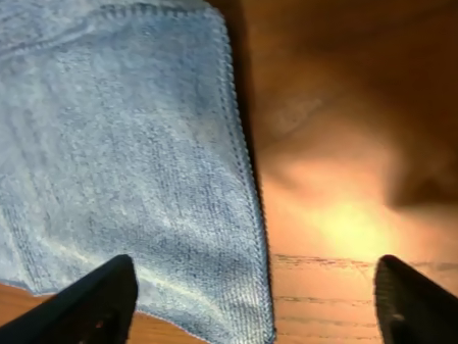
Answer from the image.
Is the target, the cloth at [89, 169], left or right of where the fingers are? Tell me briefly. -> left
In gripper-forward terms, how far away is the cloth from the tips? Tell me briefly. -> Around 7.0 centimetres forward.
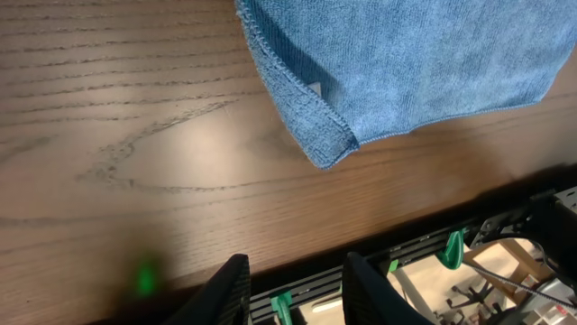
Is the target, the cloth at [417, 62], left or right of where the fingers are? Tell me briefly. -> right
In gripper-forward terms, how far away is the cloth from the tips? Tell me briefly. -> Around 15.1 centimetres forward.
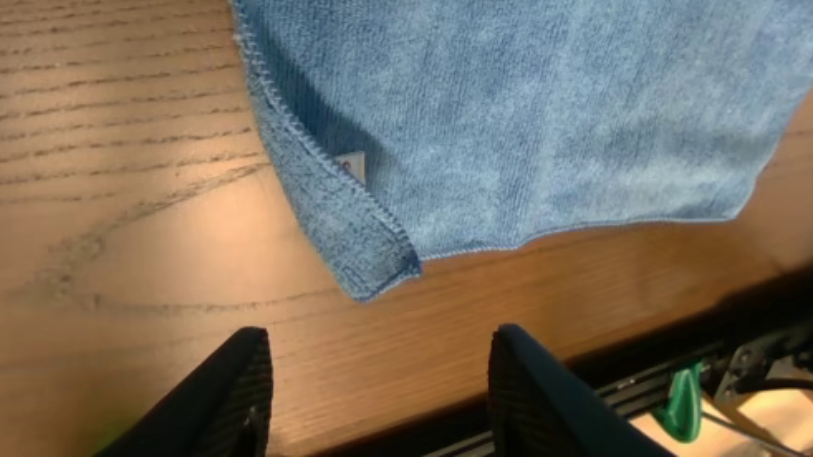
Is the target, the cloth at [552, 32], left or right of where the fingers are? Tell me briefly. -> right
In gripper-forward terms, how far away is the cloth from the tips? Tell me briefly. -> Around 14.1 centimetres forward.
